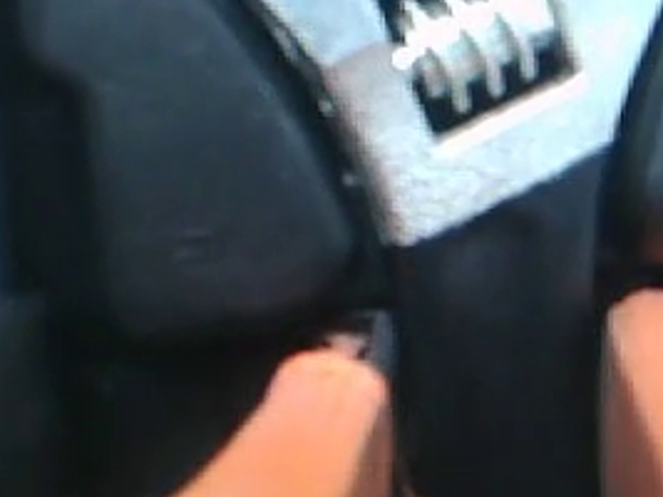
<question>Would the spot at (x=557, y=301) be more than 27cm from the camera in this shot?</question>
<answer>nope</answer>
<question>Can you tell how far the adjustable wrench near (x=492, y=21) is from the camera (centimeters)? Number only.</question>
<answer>9.9</answer>
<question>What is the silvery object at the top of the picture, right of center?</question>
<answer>It looks like the metal head of an adjustable wrench, with a ridged adjusting screw set in a slot.</answer>
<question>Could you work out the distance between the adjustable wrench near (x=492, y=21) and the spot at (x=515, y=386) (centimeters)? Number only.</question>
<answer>3.4</answer>
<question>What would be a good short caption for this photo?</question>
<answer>A blurry close-up of a metal tool and dark surfaces, with orange gripper fingertips at the bottom.</answer>
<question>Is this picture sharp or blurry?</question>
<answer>It is blurry, with soft edges and little fine detail.</answer>
